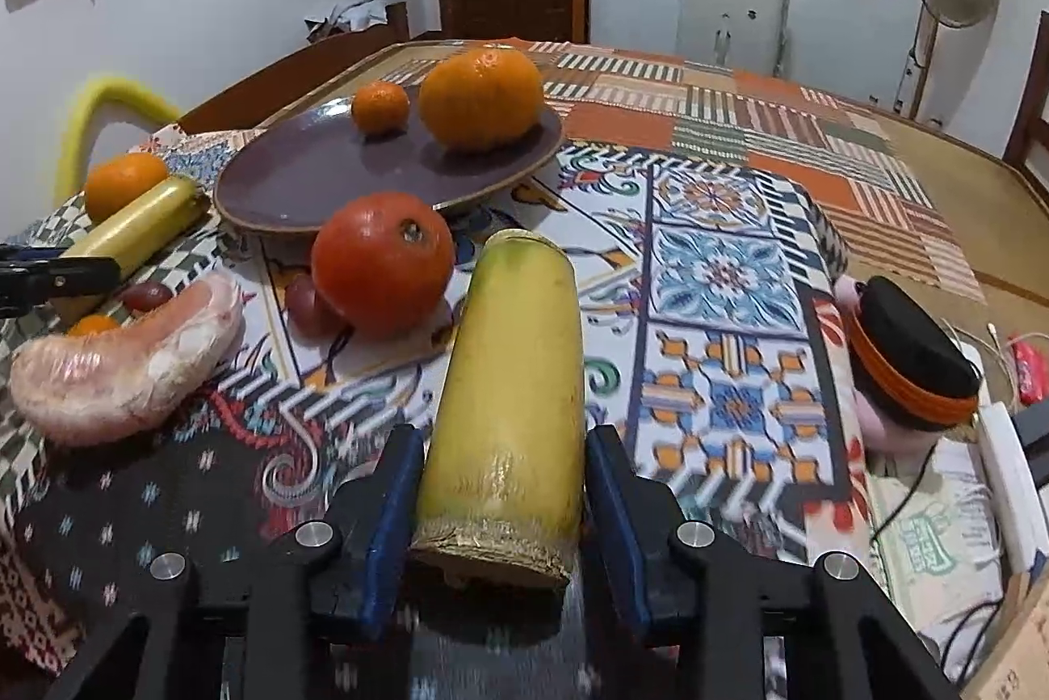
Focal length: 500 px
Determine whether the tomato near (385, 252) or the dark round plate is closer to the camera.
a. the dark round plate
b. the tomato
b.
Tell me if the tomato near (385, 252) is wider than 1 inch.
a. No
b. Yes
b.
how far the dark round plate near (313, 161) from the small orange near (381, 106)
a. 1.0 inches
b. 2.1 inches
b.
